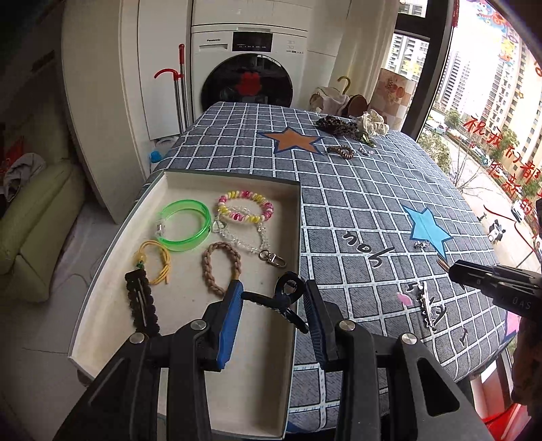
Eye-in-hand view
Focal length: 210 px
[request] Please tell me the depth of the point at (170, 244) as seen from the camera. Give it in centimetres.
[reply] 21.7 centimetres
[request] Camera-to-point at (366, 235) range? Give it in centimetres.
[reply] 27.7 centimetres
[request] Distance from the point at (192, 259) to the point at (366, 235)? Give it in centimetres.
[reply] 23.1 centimetres
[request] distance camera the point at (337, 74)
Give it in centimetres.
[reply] 97.3 centimetres
